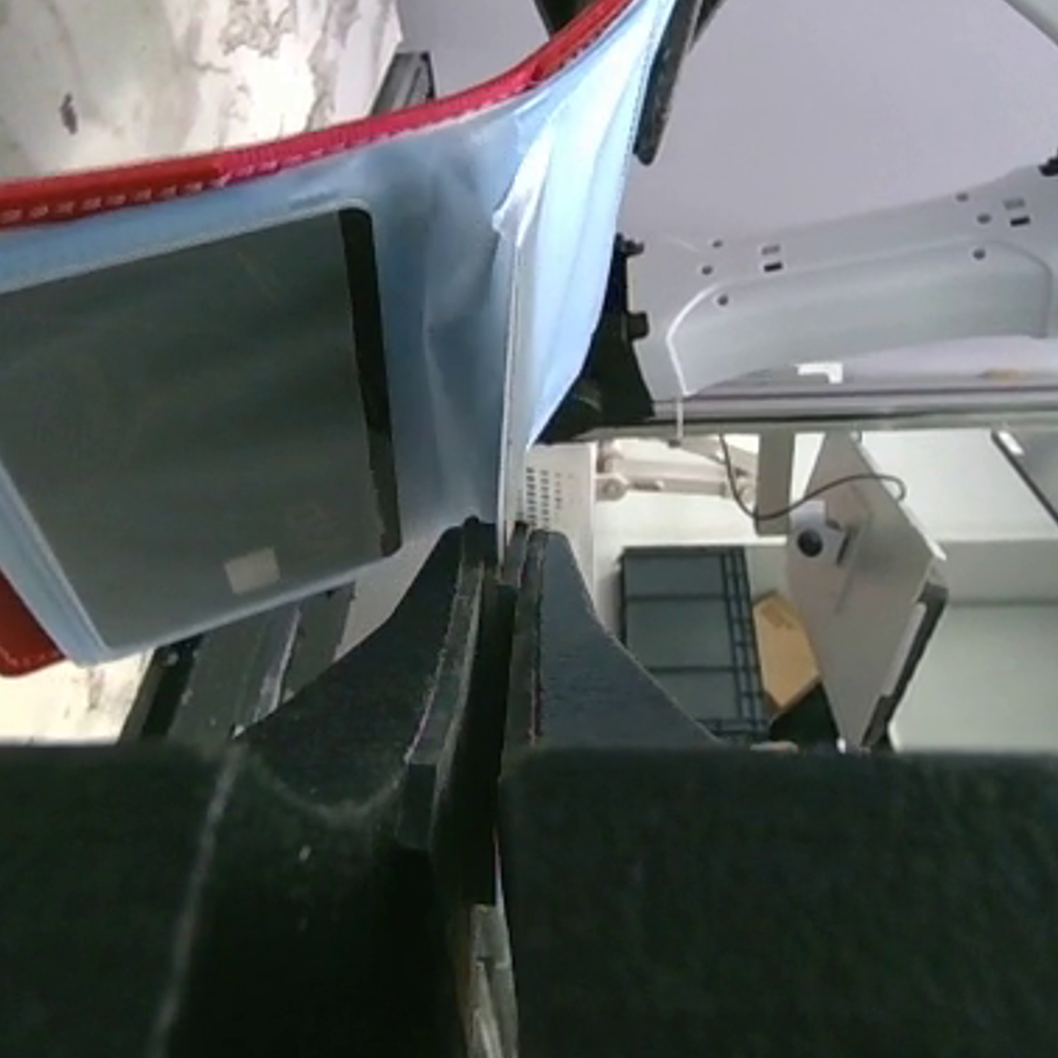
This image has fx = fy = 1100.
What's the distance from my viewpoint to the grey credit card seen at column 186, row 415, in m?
about 0.16 m
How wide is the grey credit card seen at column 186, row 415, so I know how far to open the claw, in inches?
about 2 in
